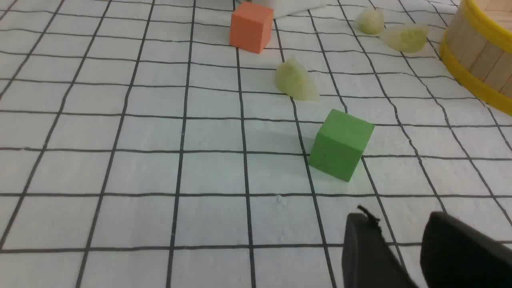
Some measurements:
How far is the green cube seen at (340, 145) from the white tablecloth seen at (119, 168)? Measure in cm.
~15.5 cm
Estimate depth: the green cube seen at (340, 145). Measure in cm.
~25.4 cm
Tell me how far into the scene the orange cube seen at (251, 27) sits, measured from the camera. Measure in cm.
~36.6 cm
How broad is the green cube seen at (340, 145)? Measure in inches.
~1.4 in
